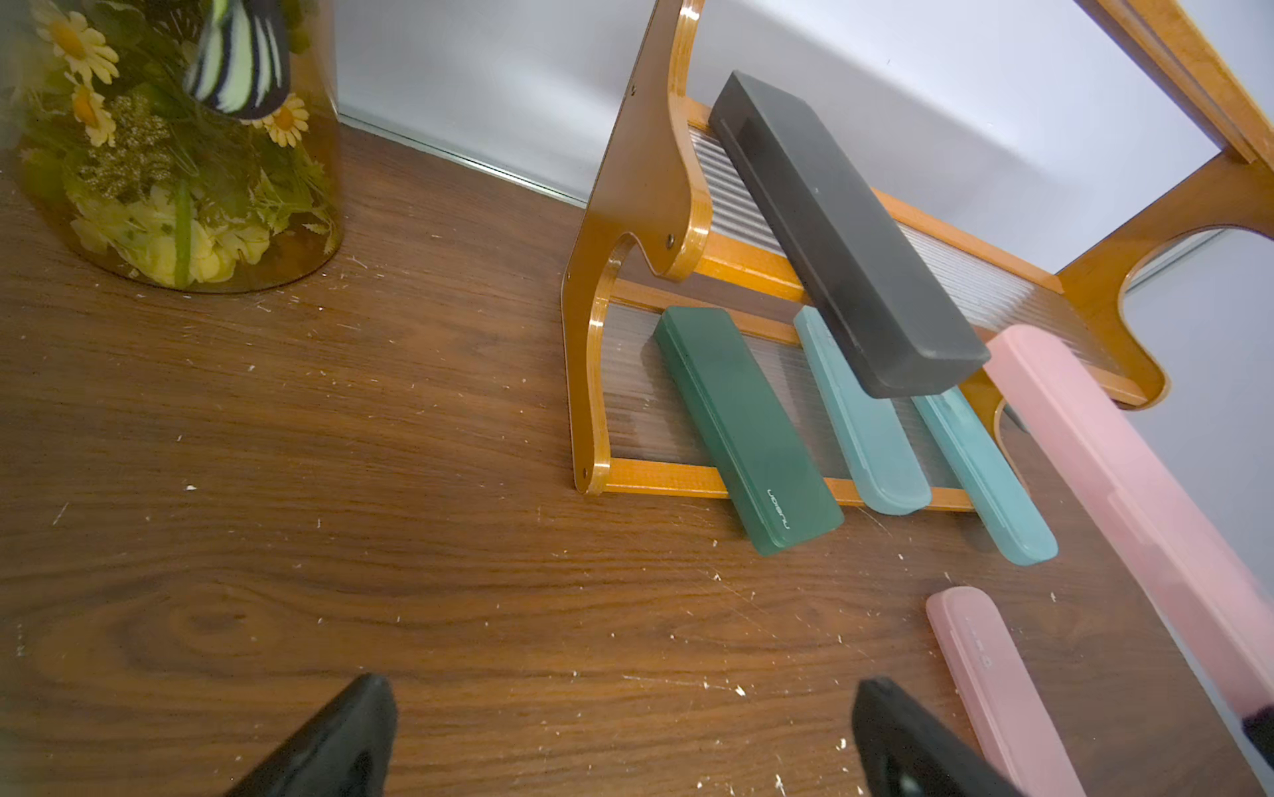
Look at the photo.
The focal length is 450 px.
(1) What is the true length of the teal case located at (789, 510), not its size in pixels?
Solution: Around 192 mm
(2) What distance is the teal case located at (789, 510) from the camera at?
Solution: Around 302 mm
